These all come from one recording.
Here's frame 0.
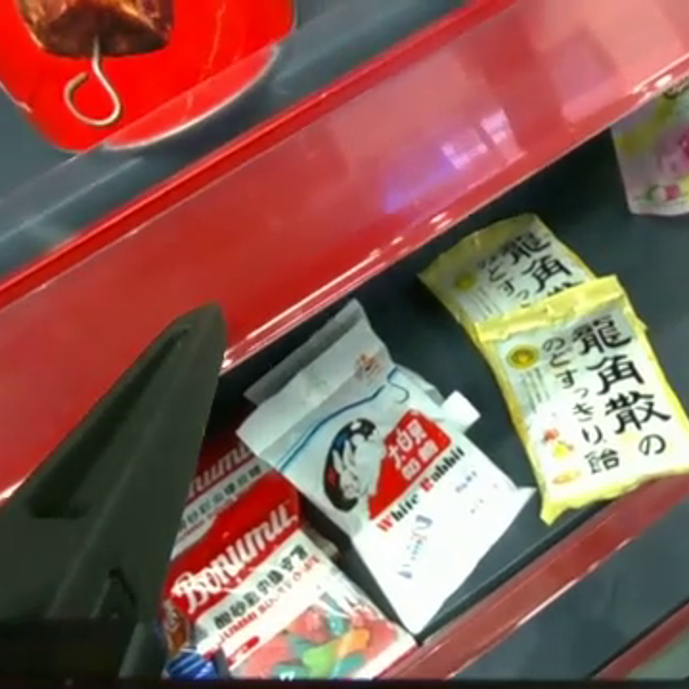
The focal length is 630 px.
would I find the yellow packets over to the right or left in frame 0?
right
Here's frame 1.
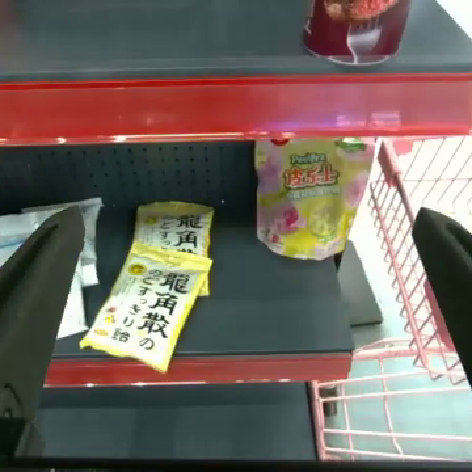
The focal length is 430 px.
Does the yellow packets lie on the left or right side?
left
